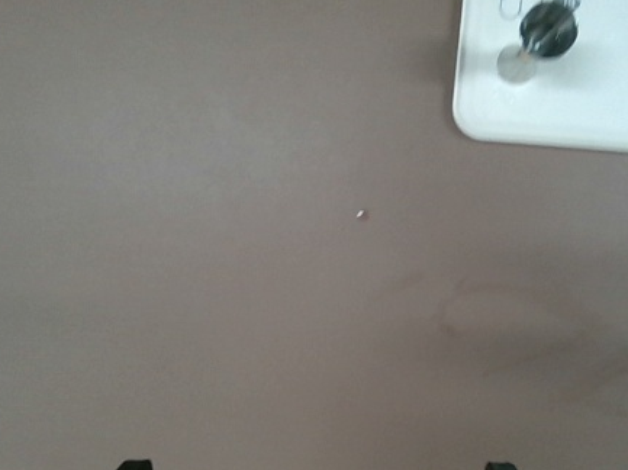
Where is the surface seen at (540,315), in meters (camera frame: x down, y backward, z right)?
(0.087, -0.587, 0.245)

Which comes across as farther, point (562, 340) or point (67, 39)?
point (67, 39)

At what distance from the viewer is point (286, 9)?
0.600 metres

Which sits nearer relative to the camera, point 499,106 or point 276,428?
point 499,106

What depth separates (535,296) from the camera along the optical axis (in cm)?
58.7

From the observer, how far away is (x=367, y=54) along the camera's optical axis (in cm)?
59.3

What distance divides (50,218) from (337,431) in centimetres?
39.7

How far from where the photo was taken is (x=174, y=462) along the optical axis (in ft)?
2.109

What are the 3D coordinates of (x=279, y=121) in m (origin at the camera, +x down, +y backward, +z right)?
(-0.118, -0.607, -0.035)

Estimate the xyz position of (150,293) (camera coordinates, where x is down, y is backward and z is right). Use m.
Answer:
(0.066, -0.635, -0.181)

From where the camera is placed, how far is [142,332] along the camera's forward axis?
0.638m

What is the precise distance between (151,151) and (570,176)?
44.5cm

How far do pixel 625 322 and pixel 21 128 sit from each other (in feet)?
2.254

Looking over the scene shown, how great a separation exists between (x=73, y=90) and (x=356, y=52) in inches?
11.95

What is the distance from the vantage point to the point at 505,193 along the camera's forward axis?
58.4 cm

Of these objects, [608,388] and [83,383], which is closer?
[608,388]

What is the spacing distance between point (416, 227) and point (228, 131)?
224 millimetres

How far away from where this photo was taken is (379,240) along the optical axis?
23.73 inches

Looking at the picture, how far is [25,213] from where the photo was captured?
0.645 m

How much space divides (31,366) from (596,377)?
2.095 ft

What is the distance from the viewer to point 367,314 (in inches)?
23.96
